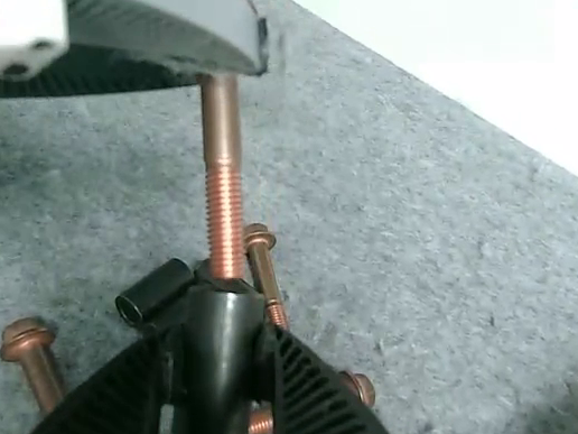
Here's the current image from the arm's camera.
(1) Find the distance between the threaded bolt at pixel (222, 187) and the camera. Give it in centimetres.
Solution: Approximately 12 cm.
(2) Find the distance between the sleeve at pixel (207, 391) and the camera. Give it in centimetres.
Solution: Approximately 12 cm.
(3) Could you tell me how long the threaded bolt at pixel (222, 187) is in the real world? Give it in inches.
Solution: My estimate is 2 in.
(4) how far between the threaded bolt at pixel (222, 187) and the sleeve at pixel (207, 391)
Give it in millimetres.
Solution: Somewhere around 48 mm.
